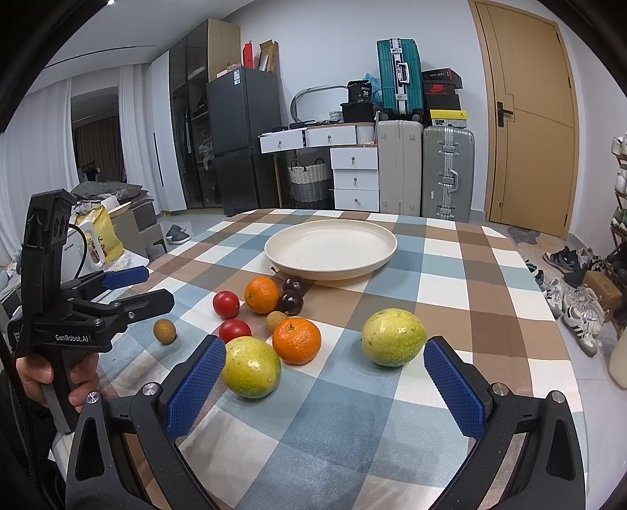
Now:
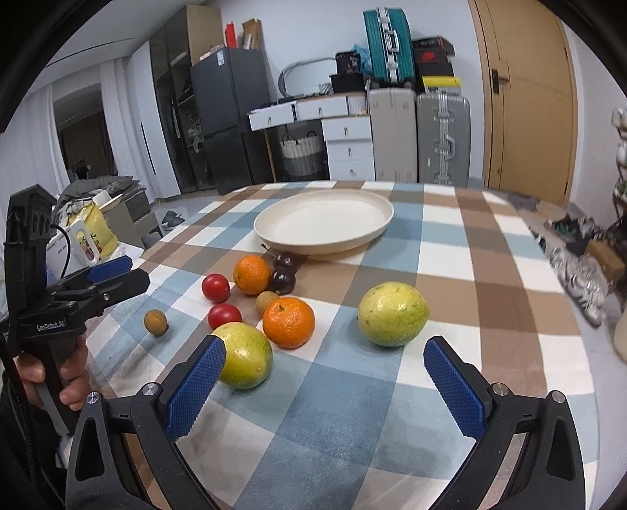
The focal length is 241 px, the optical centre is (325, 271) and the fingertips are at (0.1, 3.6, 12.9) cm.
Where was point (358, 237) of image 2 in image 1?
[363, 266]
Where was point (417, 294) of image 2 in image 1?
[417, 320]
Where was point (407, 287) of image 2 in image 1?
[407, 313]
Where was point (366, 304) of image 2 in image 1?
[370, 327]
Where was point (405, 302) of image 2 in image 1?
[405, 326]
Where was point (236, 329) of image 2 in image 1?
[250, 342]
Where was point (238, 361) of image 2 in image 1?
[251, 371]
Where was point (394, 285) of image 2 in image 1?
[395, 311]
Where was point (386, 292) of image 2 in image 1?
[389, 316]
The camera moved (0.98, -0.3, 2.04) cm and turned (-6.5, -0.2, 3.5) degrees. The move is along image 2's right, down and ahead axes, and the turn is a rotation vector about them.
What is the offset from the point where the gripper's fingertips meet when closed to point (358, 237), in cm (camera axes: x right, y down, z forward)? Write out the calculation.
In image 1: (363, 266)
Lens distortion: small
With the camera's turn undone = (363, 266) rotated by (6.5, 0.2, -3.5) degrees = (363, 236)
Parallax in x = 363 - 358 = 5 px, too small to triangulate
Estimated depth ≈ 29.0 cm
Right of the camera = (x - centre x) · depth / focal length = (358 - 325) · 29.0 / 241 = 4.0 cm
Down from the camera = (y - centre y) · depth / focal length = (237 - 271) · 29.0 / 241 = -4.1 cm
From the fingertips = (right, down, depth) - fingertips = (4.0, -4.1, 29.0) - (0.1, 3.6, 12.9) = (3.9, -7.7, 16.1) cm
Between the fingers? no
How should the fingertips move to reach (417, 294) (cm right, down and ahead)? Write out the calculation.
In image 1: (417, 320)
Lens distortion: small
With the camera's turn undone = (417, 320) rotated by (6.5, 0.2, -3.5) degrees = (419, 287)
Parallax in y = 287 - 294 = -7 px, too small to triangulate
Estimated depth ≈ 18.0 cm
Right of the camera ≈ 7.3 cm
Down from the camera ≈ 1.9 cm
From the fingertips = (right, down, depth) - fingertips = (7.3, 1.9, 18.0) - (0.1, 3.6, 12.9) = (7.2, -1.7, 5.1) cm
Between the fingers? no
